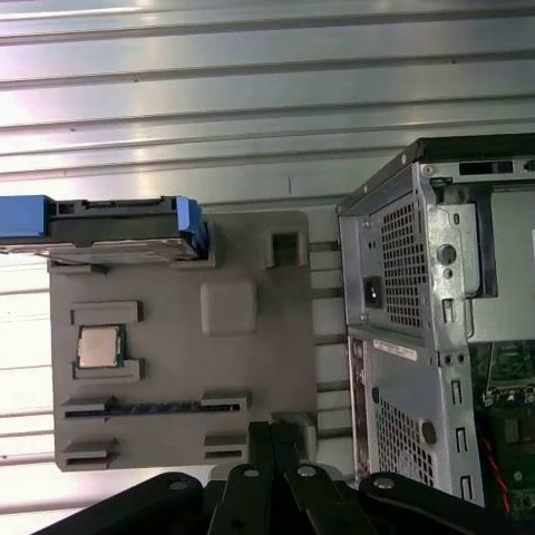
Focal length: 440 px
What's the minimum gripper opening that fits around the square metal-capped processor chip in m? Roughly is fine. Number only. 0.03
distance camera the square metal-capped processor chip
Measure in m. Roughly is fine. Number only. 0.36
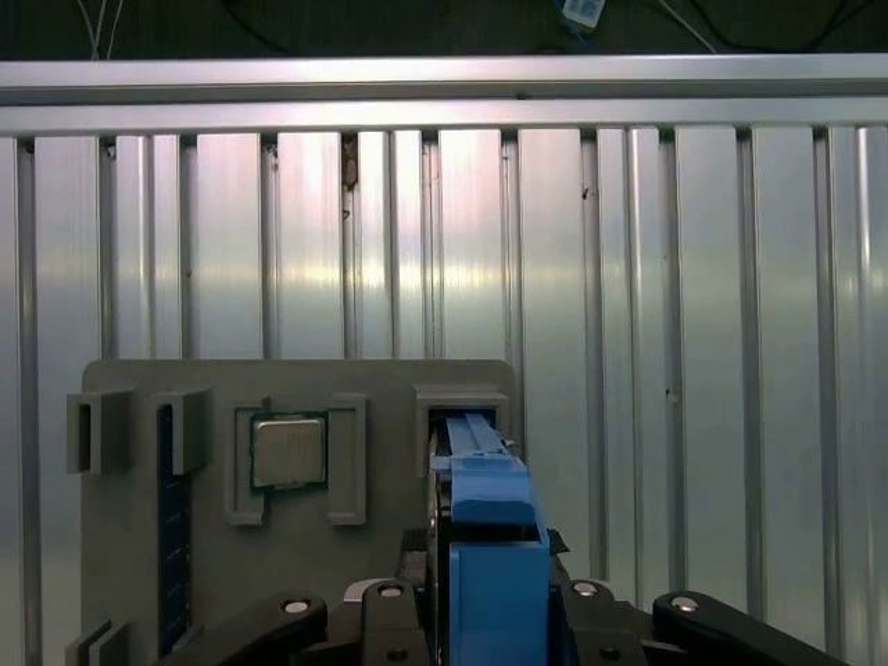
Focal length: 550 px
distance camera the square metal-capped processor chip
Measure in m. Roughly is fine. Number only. 0.25
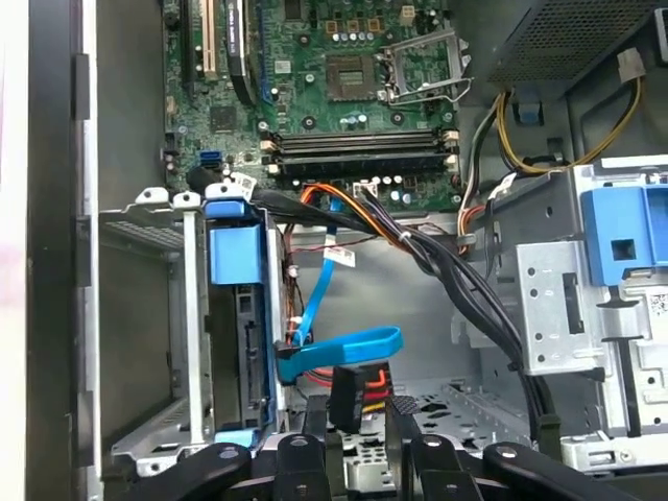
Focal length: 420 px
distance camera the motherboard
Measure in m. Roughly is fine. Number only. 0.36
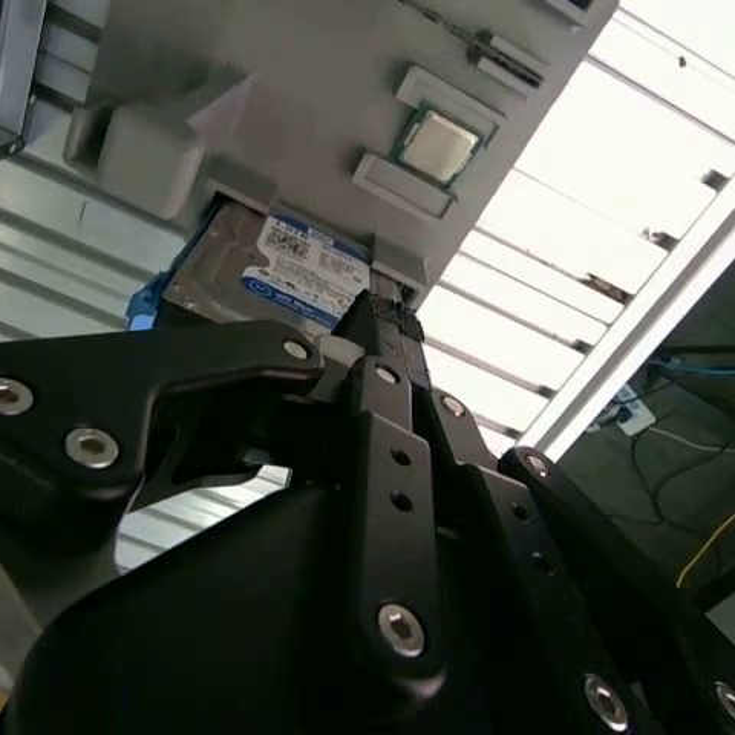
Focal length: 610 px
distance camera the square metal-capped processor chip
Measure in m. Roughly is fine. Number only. 0.31
